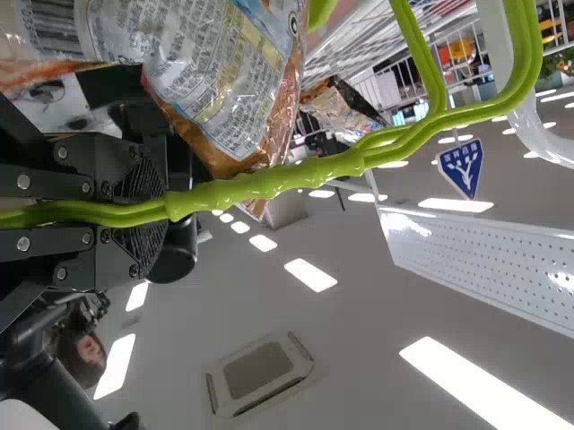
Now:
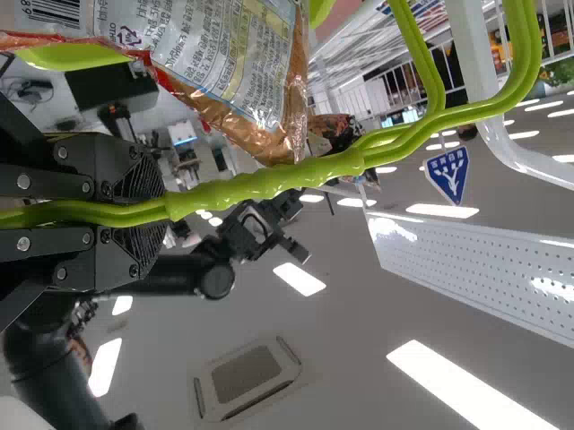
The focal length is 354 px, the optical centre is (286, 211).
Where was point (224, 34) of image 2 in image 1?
moved
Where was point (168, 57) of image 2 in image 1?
moved
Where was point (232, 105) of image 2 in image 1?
moved
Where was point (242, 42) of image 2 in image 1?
moved
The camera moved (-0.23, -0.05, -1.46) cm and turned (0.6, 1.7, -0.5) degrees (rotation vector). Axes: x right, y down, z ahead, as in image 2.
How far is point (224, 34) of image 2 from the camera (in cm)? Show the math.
Match in image 1: it moved, so can't triangulate
Depth by eye ≈ 17.3 cm
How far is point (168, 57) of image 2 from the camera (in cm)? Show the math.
Match in image 1: it moved, so can't triangulate
Depth by eye ≈ 16.6 cm
